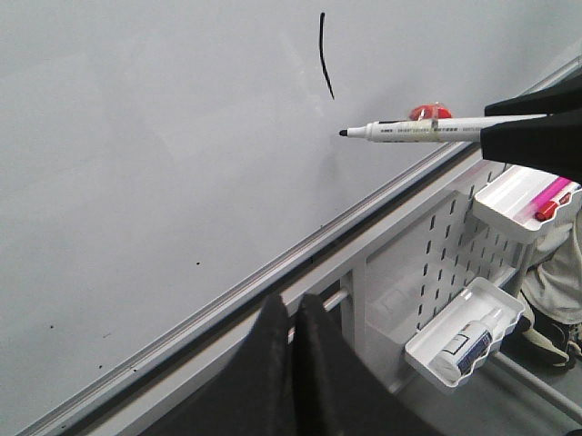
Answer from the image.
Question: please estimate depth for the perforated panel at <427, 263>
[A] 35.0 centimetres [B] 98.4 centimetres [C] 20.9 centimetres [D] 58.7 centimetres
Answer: [D] 58.7 centimetres

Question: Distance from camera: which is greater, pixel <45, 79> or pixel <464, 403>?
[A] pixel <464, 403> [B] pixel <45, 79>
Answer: [A] pixel <464, 403>

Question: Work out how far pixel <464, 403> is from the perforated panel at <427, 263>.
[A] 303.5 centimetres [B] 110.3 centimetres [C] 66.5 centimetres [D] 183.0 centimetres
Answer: [C] 66.5 centimetres

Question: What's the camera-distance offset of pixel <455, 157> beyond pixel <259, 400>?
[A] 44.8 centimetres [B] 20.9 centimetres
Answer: [A] 44.8 centimetres

